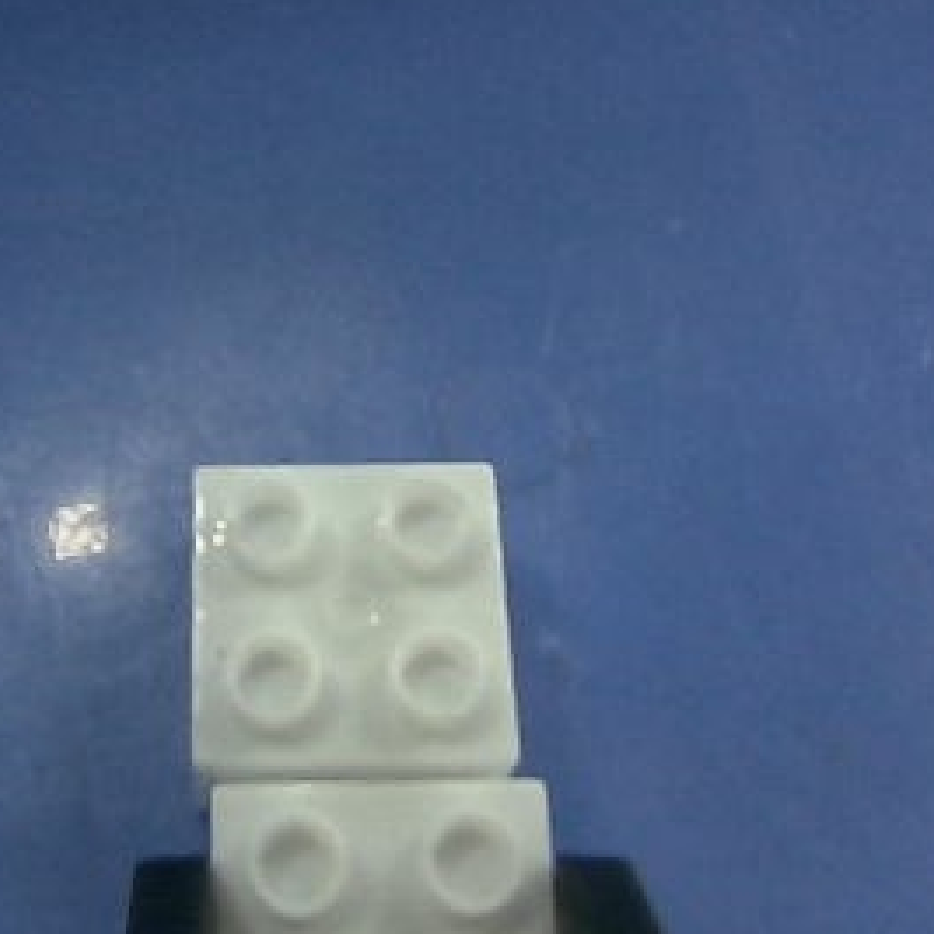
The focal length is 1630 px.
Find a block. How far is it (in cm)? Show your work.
Location: (351, 638)
Edges: (194, 625), (505, 618)
Span in the image = √((505 − 194)² + (625 − 618)²) = 311 px
Real span ≈ 3.1 cm
Depth = focal length × real span / span in the image = 1630 × 3.1 / 311 = 16.2 cm
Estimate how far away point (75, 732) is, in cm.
17.8
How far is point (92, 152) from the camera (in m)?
0.214
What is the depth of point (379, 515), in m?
0.168
